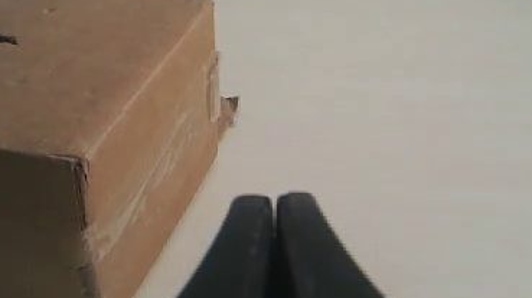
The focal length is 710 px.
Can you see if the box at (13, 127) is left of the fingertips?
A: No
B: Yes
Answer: B
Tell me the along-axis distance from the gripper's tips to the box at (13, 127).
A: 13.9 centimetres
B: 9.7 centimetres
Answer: A
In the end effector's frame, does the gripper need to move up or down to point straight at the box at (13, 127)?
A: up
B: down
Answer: B
